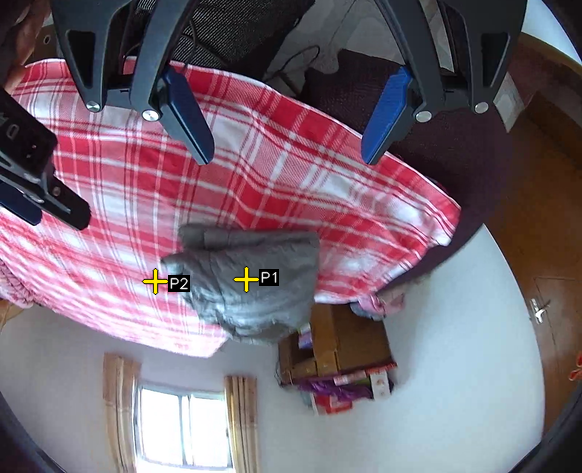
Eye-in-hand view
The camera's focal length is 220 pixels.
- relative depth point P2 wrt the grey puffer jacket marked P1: 17.9 cm
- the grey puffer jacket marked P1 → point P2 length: 33.3 cm
